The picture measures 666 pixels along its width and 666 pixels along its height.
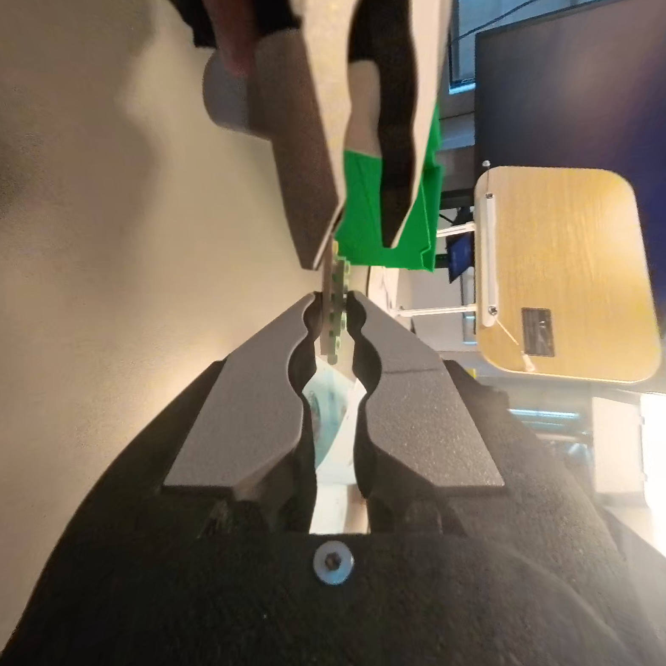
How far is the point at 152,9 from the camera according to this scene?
0.526ft

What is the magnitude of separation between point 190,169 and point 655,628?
552.6 cm

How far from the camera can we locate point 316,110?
0.294 feet

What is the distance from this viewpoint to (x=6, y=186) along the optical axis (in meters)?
0.11

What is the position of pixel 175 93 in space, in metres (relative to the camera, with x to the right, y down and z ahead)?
(-0.080, -0.123, 0.173)

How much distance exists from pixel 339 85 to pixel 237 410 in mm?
91

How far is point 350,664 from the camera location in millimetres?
42

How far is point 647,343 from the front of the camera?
0.46m

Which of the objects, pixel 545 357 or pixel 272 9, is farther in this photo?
pixel 545 357

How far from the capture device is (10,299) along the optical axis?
113mm

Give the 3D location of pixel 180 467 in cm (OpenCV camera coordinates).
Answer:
(-3.0, 2.7, 6.9)

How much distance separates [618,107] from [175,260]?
1531mm

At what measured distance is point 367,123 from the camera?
0.476ft

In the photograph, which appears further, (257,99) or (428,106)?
(428,106)

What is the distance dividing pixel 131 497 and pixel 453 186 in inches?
118.94

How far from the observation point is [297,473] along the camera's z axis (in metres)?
0.07

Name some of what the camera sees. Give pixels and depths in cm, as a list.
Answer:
- tan underlayer [328,318]: 14.0 cm

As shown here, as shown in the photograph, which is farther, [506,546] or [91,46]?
[91,46]
